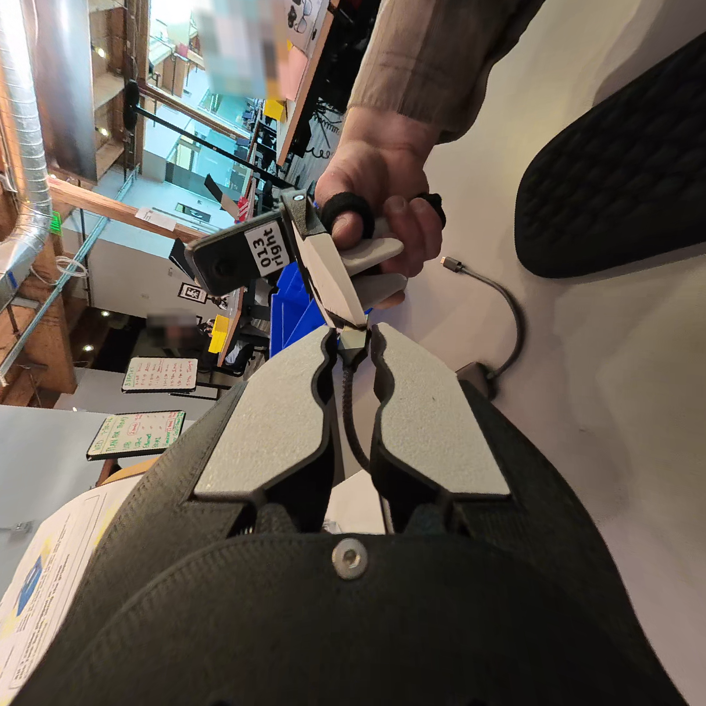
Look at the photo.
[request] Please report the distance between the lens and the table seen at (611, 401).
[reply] 19.3 centimetres
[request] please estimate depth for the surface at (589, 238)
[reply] 20.6 centimetres
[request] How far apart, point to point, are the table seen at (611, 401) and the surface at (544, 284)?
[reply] 10.3 centimetres
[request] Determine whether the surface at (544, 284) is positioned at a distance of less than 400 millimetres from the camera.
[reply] yes
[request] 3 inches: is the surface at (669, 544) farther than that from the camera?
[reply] yes
